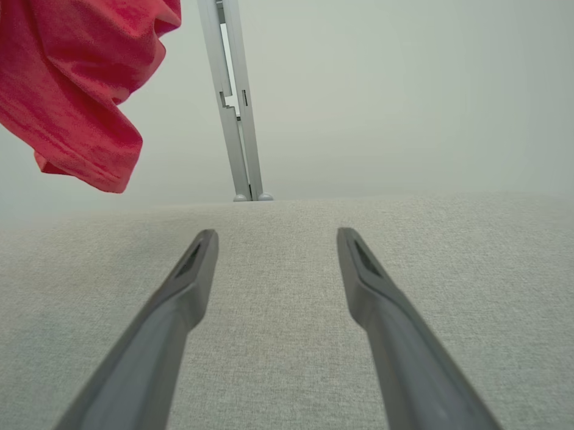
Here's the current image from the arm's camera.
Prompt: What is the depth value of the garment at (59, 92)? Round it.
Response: Approx. 0.20 m.

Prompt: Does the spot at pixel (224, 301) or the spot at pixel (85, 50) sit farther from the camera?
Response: The spot at pixel (224, 301).

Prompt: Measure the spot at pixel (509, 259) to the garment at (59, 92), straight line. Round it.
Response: Approx. 0.42 m.

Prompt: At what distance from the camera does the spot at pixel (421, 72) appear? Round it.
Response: Approx. 0.64 m.

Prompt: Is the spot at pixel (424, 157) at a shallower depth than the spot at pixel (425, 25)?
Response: No.

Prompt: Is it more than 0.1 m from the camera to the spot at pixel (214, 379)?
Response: Yes.

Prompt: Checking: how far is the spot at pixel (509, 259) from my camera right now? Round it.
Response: Approx. 0.31 m.

